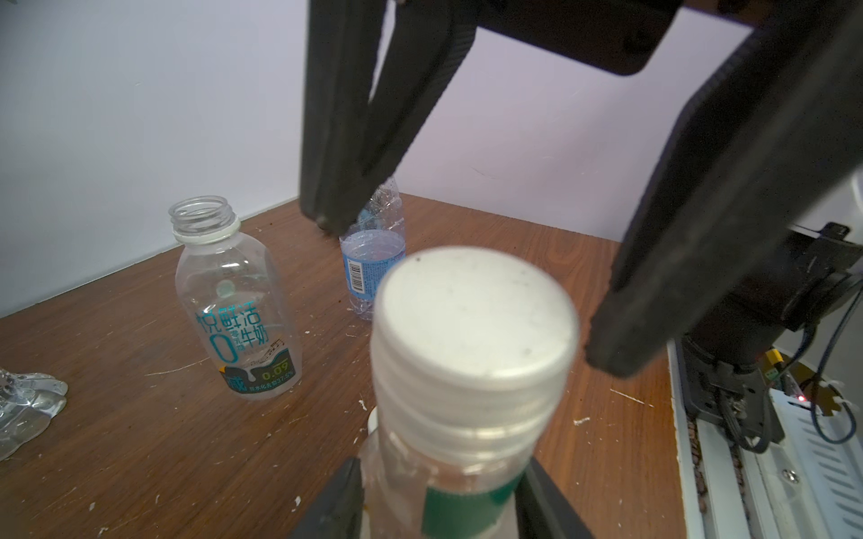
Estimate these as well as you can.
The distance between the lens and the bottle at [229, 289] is 9 inches.
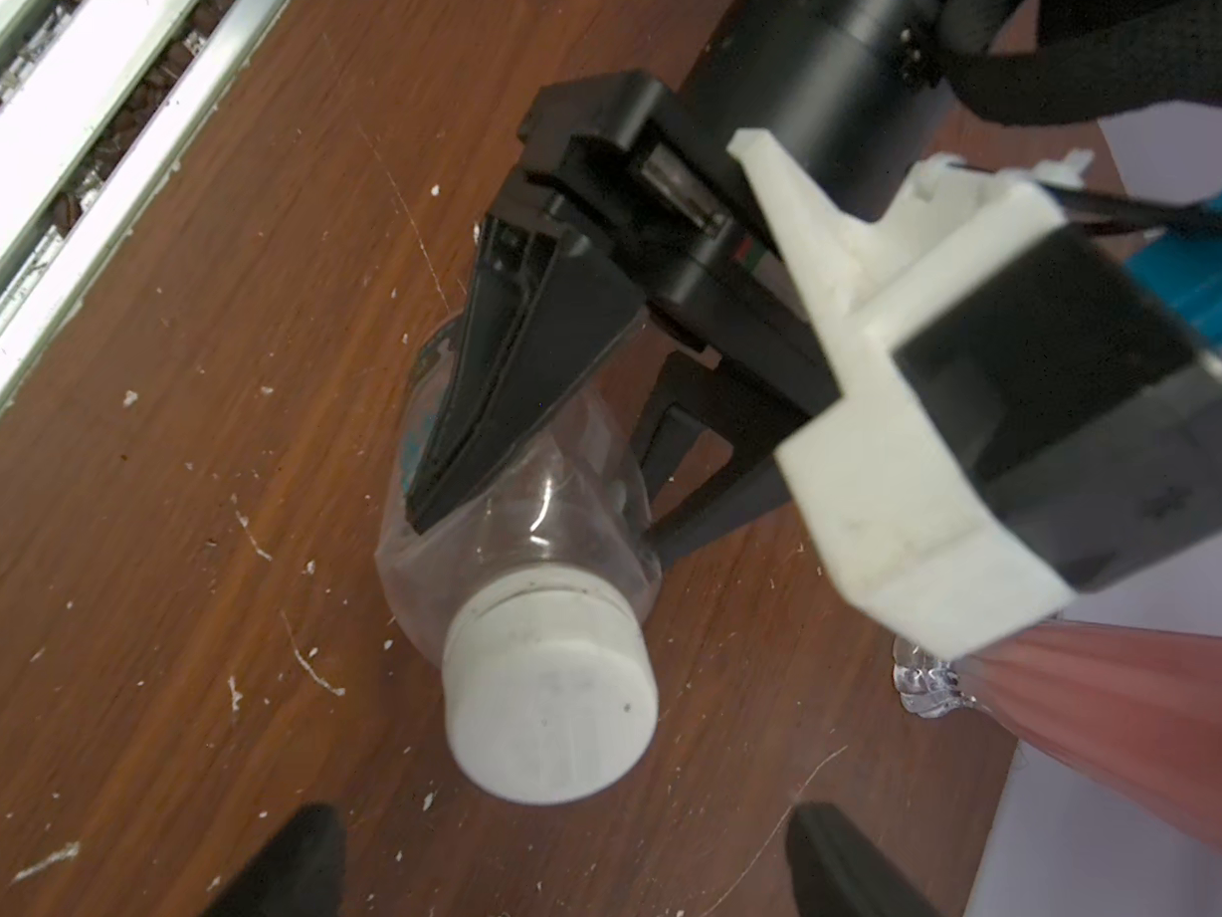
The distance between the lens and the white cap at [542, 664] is 5 inches.
